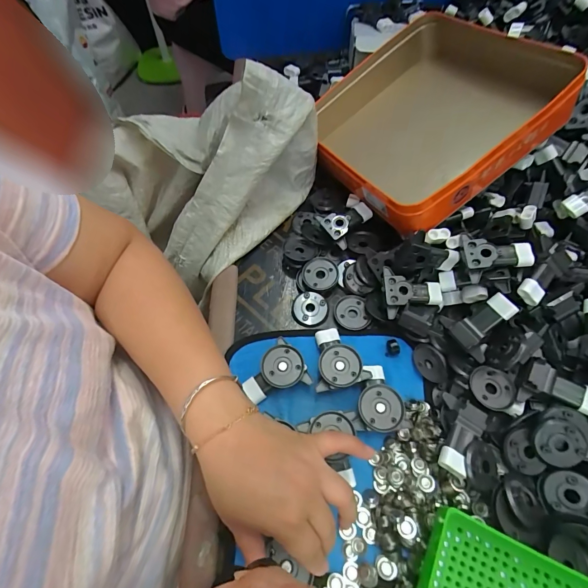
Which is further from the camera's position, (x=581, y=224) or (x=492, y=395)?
(x=581, y=224)

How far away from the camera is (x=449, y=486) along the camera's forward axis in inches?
11.82

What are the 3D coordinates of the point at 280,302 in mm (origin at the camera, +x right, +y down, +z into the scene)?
(-16, 11, 404)

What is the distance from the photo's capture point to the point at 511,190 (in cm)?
42.6

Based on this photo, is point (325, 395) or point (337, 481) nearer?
point (337, 481)

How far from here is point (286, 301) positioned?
15.87 inches

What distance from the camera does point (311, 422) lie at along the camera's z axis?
0.315 metres

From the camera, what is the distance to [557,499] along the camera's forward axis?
29.3 cm

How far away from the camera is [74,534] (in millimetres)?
211

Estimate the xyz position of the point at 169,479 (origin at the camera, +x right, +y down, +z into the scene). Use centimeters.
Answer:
(-10.7, 16.0, 29.1)

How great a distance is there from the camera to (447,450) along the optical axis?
0.299m

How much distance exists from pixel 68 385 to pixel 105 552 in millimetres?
112

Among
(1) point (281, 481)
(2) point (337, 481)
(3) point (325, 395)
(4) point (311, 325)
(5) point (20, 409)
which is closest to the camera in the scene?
(5) point (20, 409)

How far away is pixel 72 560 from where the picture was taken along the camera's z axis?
20.5 cm

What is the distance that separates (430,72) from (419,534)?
0.567 m

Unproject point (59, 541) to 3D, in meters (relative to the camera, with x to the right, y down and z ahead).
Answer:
(-0.140, 0.148, 0.202)

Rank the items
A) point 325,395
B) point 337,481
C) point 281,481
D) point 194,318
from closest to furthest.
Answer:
point 281,481 → point 337,481 → point 194,318 → point 325,395

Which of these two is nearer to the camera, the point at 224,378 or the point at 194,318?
the point at 224,378

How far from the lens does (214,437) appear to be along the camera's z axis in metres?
0.246

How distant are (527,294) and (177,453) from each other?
0.372 meters

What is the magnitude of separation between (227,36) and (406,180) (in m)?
0.406

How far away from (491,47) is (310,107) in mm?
229

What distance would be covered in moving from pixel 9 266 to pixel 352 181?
35.1cm
